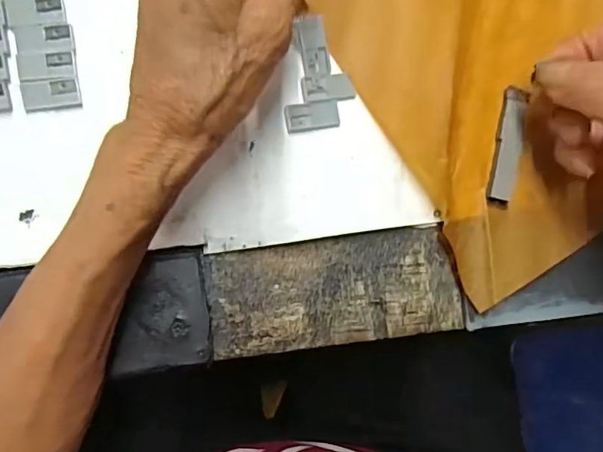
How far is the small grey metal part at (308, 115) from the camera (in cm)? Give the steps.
Endpoints: (285, 120), (338, 113)
Physical size ≈ 2.8 cm
Size in pixels = √((338 - 285)² + (120 - 113)²) = 53 px
Focal length ≈ 530 px
Depth = focal length · physical size / size in pixels = 530 · 2.8 / 53 = 28.0 cm
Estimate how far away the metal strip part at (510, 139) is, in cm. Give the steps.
Endpoints: (519, 88), (498, 206)
Physical size ≈ 6.5 cm
Size in pixels = √((519 - 498)² + (206 - 88)²) = 120 px
Depth = focal length · physical size / size in pixels = 530 · 6.5 / 120 = 28.7 cm
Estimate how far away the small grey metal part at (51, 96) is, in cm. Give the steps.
Endpoints: (22, 97), (80, 93)
Physical size ≈ 2.9 cm
Size in pixels = √((80 - 22)² + (97 - 93)²) = 58 px
Depth = focal length · physical size / size in pixels = 530 · 2.9 / 58 = 26.5 cm
